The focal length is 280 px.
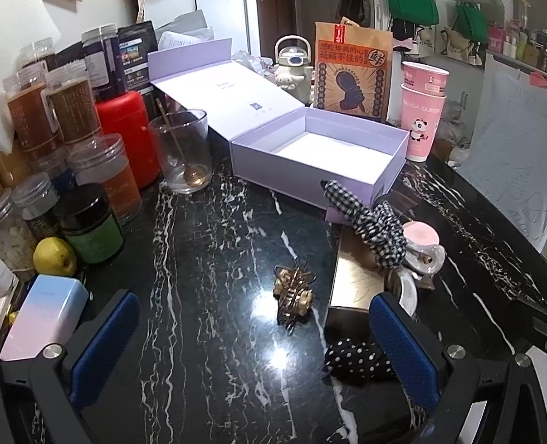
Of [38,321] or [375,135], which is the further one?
[375,135]

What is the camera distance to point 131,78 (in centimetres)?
41.3

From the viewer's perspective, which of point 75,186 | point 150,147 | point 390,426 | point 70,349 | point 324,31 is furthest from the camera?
point 324,31

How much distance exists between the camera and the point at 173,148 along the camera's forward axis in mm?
347

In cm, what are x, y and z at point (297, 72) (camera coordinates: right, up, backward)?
(6.7, 38.3, -64.3)

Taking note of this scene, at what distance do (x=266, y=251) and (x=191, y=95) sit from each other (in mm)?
318

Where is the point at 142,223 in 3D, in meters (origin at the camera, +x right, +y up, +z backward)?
(-0.178, -0.003, -0.350)

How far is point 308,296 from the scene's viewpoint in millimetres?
234

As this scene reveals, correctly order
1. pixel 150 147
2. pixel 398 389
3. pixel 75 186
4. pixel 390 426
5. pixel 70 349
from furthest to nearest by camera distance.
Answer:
pixel 150 147, pixel 75 186, pixel 398 389, pixel 390 426, pixel 70 349

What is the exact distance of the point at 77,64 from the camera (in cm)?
23.9

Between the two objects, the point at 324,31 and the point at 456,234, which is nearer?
the point at 456,234

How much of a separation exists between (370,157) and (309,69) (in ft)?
1.136

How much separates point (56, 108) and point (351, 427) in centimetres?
45.0

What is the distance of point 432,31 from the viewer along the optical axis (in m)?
1.620

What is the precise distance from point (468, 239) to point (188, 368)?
36.1 cm

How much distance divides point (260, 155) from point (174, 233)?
158 millimetres

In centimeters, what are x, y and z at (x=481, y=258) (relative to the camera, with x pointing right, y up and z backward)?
(26.4, -4.8, -27.9)

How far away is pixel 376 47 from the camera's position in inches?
16.57

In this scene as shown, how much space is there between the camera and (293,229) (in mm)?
337

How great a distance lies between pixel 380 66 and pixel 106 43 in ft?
1.554

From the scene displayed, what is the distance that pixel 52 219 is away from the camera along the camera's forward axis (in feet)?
0.850

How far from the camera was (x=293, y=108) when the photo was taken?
513 mm

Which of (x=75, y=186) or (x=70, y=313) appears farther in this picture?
(x=75, y=186)
